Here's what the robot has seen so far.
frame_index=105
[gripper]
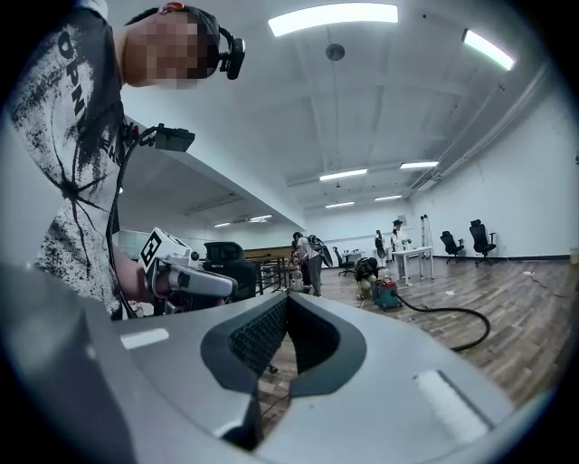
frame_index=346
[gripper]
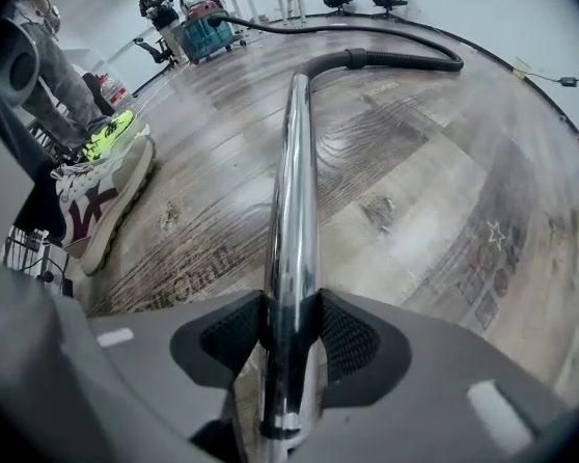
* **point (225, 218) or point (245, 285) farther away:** point (225, 218)
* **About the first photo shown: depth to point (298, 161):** 3.81 m
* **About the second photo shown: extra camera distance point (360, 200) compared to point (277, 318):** 0.04 m
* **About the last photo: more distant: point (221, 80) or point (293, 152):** point (221, 80)
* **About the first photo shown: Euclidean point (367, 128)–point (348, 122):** 0.56 m
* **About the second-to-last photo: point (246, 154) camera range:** 2.34 m
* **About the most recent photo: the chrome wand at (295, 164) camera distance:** 0.13 m
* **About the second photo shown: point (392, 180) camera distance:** 0.14 m
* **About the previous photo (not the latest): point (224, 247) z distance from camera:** 0.94 m
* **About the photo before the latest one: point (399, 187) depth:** 4.89 m
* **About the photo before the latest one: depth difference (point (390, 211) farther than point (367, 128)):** 2.53 m
